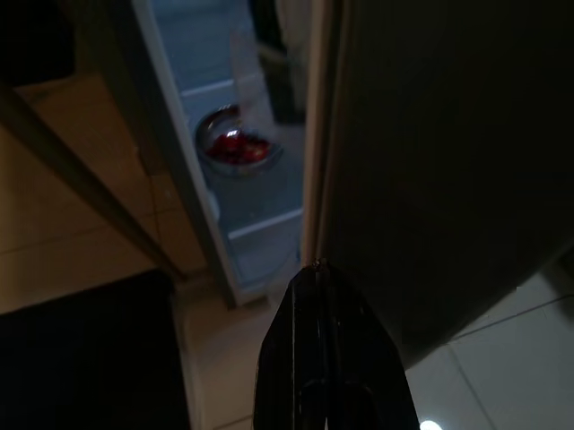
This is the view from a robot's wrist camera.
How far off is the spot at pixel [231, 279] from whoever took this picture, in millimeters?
788 mm
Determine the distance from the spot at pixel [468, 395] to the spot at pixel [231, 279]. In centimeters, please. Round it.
57 cm
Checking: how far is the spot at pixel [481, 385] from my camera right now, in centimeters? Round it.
80 cm
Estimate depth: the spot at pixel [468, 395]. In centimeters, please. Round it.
79 cm
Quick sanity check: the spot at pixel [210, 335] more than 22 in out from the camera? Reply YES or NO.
YES
